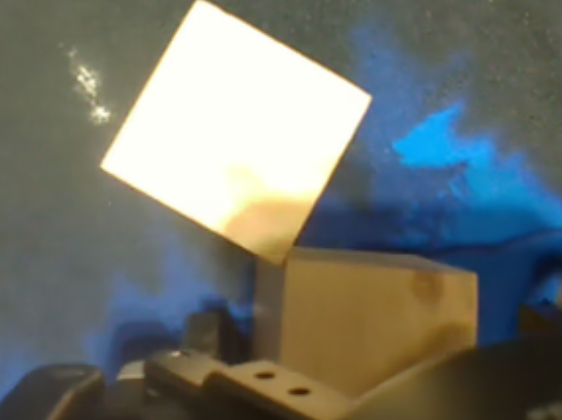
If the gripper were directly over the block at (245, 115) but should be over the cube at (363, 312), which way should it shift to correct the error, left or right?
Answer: Right
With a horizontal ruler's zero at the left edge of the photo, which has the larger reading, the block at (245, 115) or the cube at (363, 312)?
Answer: The cube
